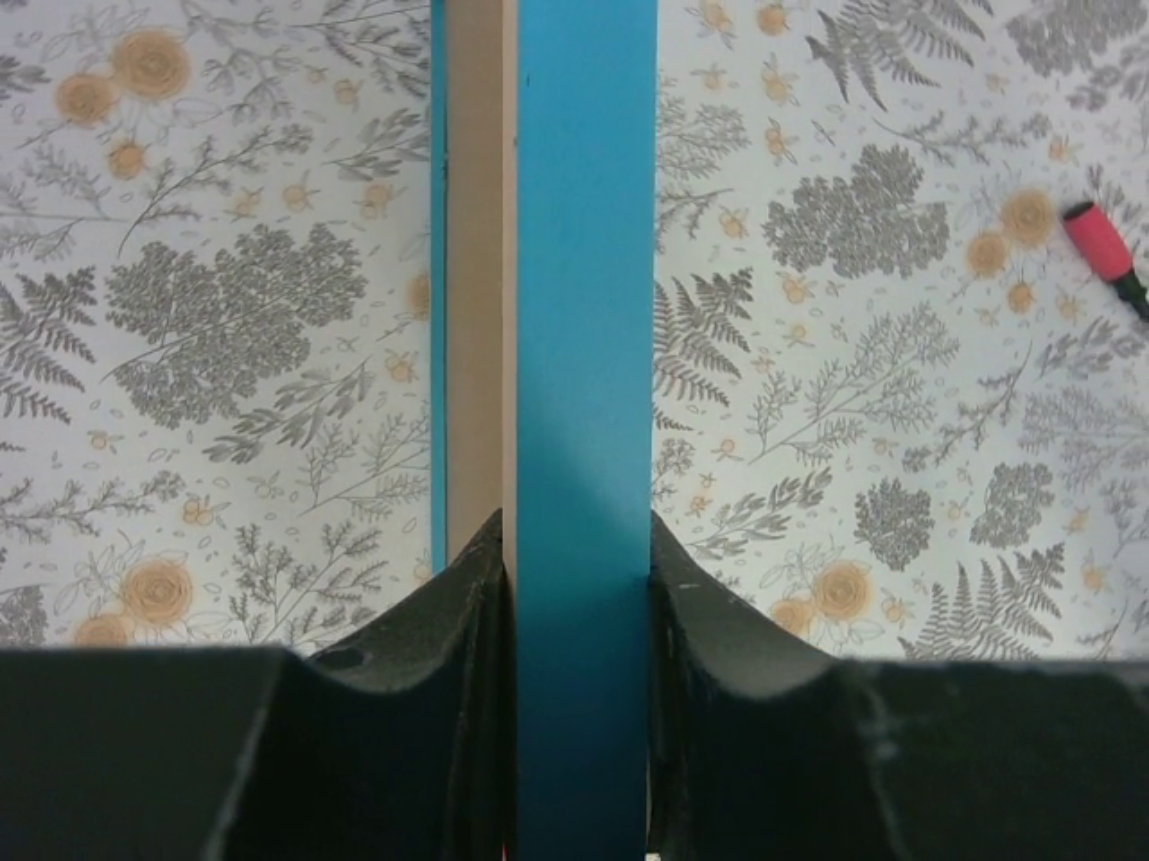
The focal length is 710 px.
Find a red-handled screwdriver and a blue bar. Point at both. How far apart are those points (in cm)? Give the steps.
Red-handled screwdriver: at (1090, 228), depth ≈ 46.6 cm
Blue bar: at (587, 76), depth ≈ 8.7 cm
Difference in the image plane ≈ 35.0 cm
Depth difference = 46.6 - 8.7 = 37.9 cm
Distance = √(difference in the image plane² + depth difference²) = √(35.0² + 37.9²) = 51.6 cm
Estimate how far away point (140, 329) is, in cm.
40.1
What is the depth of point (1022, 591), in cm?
49.2
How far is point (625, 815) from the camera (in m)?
0.102
